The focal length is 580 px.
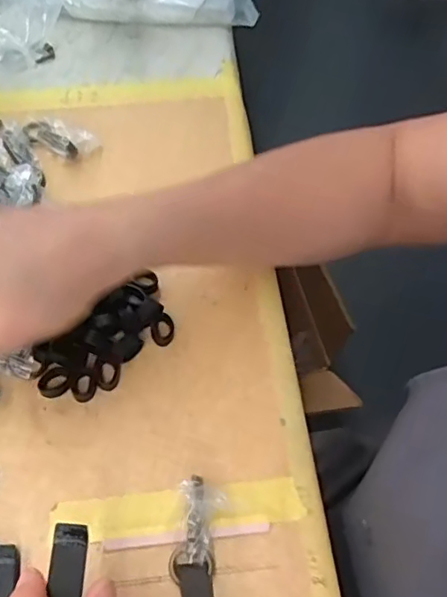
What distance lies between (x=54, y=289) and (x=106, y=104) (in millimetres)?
267

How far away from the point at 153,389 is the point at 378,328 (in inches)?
24.96

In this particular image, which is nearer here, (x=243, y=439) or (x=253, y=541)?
(x=253, y=541)

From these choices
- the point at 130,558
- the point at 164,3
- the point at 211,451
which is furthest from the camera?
the point at 164,3

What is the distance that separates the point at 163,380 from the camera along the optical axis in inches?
14.20

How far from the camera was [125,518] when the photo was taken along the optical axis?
313 millimetres

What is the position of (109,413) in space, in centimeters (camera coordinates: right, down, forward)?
(-7.0, 7.1, 34.7)

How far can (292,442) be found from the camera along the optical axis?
1.132 ft

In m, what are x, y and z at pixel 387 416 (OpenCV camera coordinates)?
(0.252, 0.184, 0.923)

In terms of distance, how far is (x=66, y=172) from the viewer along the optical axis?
0.452 m

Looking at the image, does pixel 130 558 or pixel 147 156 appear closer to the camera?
pixel 130 558

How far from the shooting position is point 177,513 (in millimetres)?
314

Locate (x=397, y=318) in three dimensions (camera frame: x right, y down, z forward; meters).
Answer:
(0.263, 0.032, 0.918)

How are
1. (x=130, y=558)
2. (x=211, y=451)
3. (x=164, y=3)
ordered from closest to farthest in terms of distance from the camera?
(x=130, y=558)
(x=211, y=451)
(x=164, y=3)

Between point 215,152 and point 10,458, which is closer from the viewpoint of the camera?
point 10,458

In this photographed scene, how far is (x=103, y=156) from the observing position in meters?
0.462

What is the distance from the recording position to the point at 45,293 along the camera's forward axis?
0.903ft

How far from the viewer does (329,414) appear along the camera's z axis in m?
0.924

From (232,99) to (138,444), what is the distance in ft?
1.033

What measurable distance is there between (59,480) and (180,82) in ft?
1.149

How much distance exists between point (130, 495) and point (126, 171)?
0.257 meters

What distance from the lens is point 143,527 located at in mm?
310

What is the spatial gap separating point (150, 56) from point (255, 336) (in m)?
0.291
